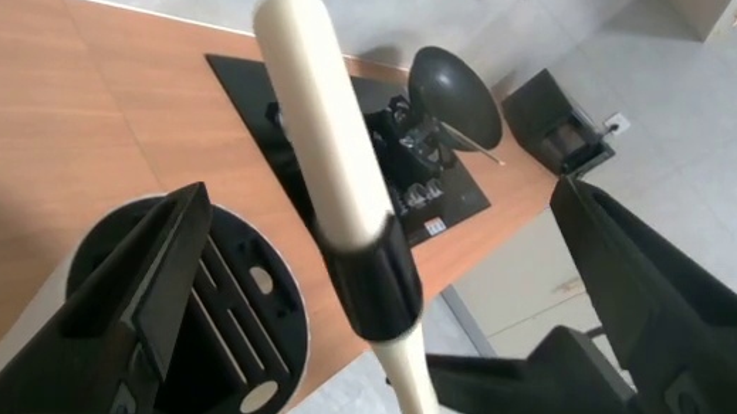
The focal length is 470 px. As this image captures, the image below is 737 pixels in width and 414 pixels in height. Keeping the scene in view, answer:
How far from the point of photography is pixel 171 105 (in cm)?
53.9

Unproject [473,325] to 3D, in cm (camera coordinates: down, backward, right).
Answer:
(58.2, -228.7, 51.4)

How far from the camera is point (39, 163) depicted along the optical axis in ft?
1.260

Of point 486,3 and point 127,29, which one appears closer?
point 127,29

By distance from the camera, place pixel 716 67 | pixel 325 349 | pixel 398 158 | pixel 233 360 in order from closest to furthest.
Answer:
pixel 233 360, pixel 325 349, pixel 398 158, pixel 716 67

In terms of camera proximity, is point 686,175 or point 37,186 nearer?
point 37,186

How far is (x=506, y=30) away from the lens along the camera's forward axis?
1.442m

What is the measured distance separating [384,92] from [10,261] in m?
0.848

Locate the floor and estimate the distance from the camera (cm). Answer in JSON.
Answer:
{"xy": [692, 82], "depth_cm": 177.9}

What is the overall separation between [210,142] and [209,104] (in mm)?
67

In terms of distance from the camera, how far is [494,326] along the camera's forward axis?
222.5cm

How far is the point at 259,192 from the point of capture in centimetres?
57.8

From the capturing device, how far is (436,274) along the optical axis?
841 millimetres

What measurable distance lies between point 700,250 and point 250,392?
2.092m

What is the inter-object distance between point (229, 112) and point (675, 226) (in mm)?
1898

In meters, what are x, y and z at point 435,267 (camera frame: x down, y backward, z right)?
(0.110, -0.852, 0.121)

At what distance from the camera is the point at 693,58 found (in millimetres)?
1763

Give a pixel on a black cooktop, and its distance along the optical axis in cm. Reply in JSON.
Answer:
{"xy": [233, 81], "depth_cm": 66.1}

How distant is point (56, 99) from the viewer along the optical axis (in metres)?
0.428
